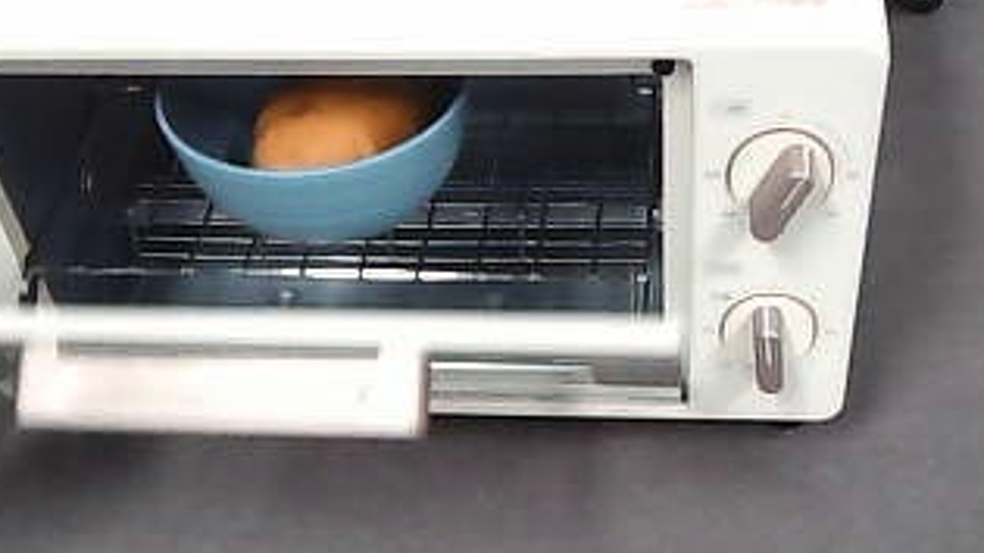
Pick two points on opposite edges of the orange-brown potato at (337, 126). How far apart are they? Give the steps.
True span ≈ 6.2 cm
Opposite edges: (254, 126), (420, 126)
Span in the image = 420 - 254 = 166 px
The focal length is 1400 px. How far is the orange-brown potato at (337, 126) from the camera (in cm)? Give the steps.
Distance from the camera = focal length * true span / span in the image = 1400 * 6.2 / 166 = 52.3 cm
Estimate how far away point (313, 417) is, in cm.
56.1
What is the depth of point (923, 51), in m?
0.808
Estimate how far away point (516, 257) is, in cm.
58.8
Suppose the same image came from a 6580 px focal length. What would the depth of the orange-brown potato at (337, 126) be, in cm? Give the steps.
Distance from the camera = focal length * true span / span in the image = 6580 * 6.2 / 166 = 245.8 cm
